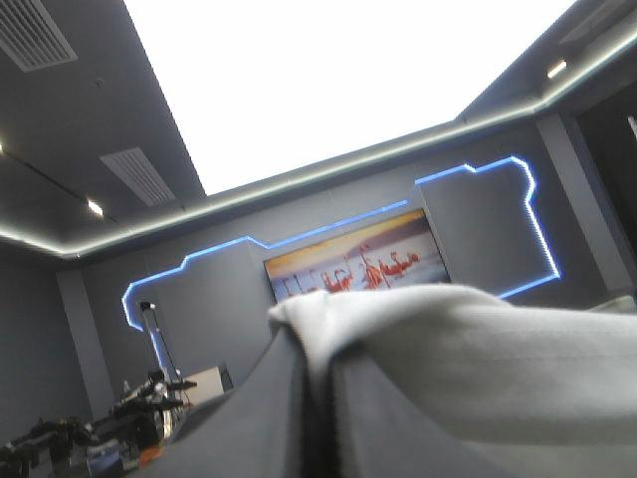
Point x=460, y=187 has a depth from the camera of 3.32 meters.
The camera sees point x=343, y=443 at a depth of 0.07 meters.
The range from the camera to point x=212, y=330 is 2.97 meters.
Point x=247, y=211 sits 3.14 meters from the camera.
